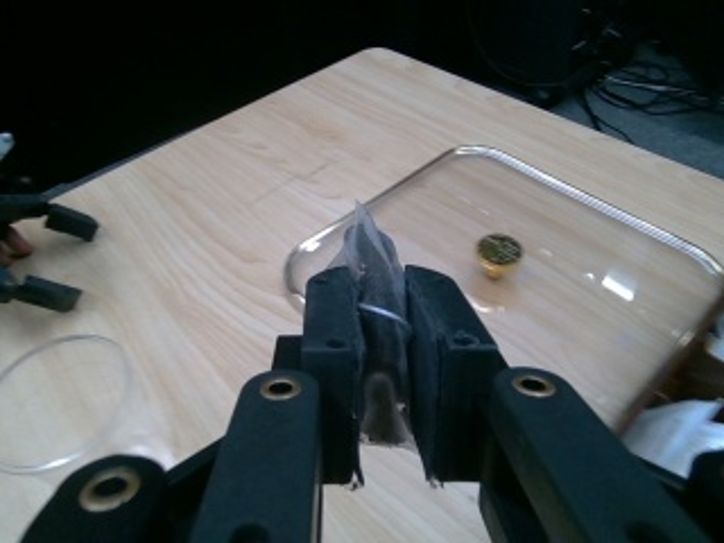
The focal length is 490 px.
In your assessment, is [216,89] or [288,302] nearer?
[288,302]

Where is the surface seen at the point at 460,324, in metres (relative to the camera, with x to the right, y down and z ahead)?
(0.016, 0.009, 0.083)

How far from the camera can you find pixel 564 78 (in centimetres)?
160.0

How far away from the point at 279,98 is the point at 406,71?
159mm

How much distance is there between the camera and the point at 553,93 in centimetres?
168.1

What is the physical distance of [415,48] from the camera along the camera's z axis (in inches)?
63.08

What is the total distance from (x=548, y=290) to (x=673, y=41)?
72.12 inches

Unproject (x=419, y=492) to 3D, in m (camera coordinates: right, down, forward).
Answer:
(0.032, 0.122, 0.274)

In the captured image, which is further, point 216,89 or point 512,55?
point 512,55

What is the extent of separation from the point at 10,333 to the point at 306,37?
4.005ft

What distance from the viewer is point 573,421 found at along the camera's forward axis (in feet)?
0.205

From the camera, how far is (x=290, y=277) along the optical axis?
38.3cm

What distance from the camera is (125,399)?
0.318 m

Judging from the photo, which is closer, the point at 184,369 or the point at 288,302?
the point at 184,369

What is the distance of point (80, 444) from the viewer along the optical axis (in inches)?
11.71

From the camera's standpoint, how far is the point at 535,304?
35.8 centimetres

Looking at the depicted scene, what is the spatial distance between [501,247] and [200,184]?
0.289m
